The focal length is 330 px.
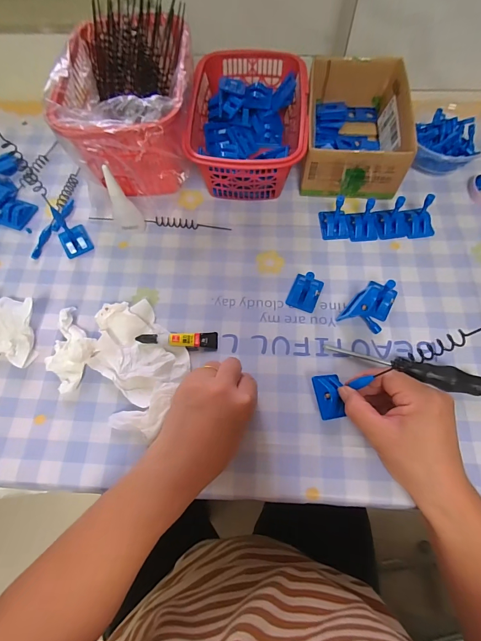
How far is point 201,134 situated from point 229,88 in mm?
80

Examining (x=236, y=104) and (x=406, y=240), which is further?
(x=236, y=104)

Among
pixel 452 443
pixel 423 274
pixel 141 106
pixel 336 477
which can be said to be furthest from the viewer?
pixel 423 274

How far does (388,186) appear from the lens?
43.5cm

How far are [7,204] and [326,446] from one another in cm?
50.3

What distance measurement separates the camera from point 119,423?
1.067ft

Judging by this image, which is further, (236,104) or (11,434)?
(236,104)

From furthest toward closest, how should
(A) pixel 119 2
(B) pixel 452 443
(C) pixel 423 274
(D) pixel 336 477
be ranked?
(A) pixel 119 2 > (C) pixel 423 274 > (D) pixel 336 477 > (B) pixel 452 443

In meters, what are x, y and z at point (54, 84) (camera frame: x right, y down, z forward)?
(-0.211, -0.266, 0.389)

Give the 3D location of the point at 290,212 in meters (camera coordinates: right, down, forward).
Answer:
(0.067, -0.143, 0.452)

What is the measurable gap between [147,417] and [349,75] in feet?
1.748

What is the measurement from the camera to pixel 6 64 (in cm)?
62.1

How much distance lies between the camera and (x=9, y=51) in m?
0.618

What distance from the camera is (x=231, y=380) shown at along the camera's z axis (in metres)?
0.279

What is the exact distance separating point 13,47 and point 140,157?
0.473 meters

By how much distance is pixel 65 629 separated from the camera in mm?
216

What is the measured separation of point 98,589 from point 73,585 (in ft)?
0.063

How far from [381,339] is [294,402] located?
12.4cm

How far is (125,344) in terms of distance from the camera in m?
0.366

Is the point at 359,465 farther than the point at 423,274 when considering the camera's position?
No

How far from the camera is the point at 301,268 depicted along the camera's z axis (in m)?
0.412

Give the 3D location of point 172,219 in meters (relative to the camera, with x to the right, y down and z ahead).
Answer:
(-0.090, -0.133, 0.446)

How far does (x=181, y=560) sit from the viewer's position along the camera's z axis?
44.0 cm
